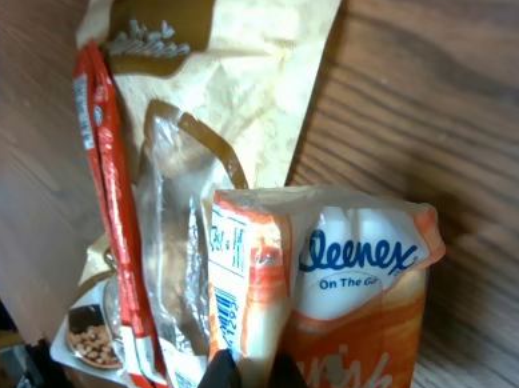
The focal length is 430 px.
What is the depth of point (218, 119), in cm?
14.2
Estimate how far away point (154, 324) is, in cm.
18.7
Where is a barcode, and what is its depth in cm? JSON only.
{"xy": [227, 302], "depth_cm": 8.6}
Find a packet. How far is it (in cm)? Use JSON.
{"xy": [324, 251], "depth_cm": 8.3}
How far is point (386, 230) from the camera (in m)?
0.087
